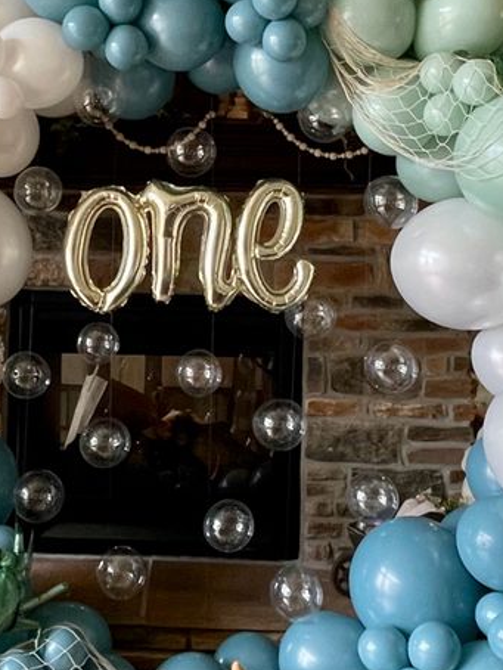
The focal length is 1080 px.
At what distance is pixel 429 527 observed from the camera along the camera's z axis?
2.16 m

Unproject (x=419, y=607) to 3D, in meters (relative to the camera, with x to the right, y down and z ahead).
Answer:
(0.31, 0.50, 2.06)

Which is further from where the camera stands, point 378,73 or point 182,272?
point 182,272

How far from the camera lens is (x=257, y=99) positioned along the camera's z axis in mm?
2056

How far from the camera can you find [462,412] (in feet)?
10.4

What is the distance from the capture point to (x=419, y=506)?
8.92 feet

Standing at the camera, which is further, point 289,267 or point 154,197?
point 289,267

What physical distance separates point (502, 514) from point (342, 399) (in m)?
1.20

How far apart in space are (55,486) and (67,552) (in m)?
1.28

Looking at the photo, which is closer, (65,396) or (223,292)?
(223,292)

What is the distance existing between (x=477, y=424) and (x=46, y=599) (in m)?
1.51

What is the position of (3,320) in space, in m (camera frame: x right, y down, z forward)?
(-0.72, -0.04, 3.09)

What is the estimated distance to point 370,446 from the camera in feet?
10.6

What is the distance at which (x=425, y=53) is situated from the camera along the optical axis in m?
2.07

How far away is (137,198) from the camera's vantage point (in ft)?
7.10

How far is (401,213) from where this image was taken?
2219 mm

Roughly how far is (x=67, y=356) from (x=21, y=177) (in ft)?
4.62

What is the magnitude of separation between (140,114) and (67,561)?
5.43ft

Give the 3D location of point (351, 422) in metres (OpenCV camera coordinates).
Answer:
(0.29, 0.25, 3.23)

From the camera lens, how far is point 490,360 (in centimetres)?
219

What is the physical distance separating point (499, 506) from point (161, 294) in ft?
2.49
